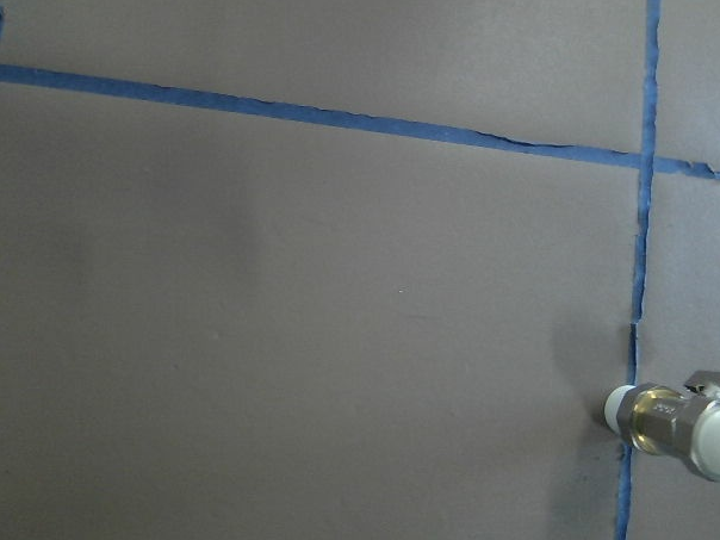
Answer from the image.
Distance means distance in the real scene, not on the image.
Tell me the distance between the spot at (x=194, y=489) and the spot at (x=399, y=67).
27.8 cm
How far away from the viewer does the spot at (x=248, y=279) sit?
32.5 cm
is the spot at (x=67, y=484) closer than 63 cm to the camera
Reply YES or NO.
YES
Camera distance of the spot at (x=477, y=303)?
34.2 cm
Tell me how far it is between the spot at (x=270, y=378) and the spot at (x=248, y=279).
5.9 cm
Say how far the spot at (x=477, y=303) is from the spot at (x=67, y=484).
25.7 cm
